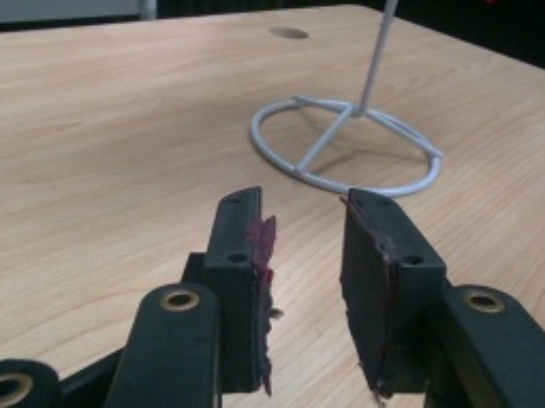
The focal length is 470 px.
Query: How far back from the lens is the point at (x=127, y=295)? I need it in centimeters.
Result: About 19.4cm.
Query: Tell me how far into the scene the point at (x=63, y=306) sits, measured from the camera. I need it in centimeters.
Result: Maybe 18.5cm.
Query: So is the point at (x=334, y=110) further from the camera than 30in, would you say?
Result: No
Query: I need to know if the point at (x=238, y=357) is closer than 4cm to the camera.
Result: No
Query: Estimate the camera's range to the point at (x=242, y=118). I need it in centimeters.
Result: The depth is 35.2cm.
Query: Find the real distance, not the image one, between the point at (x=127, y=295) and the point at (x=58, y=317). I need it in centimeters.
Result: They're about 2.8cm apart.
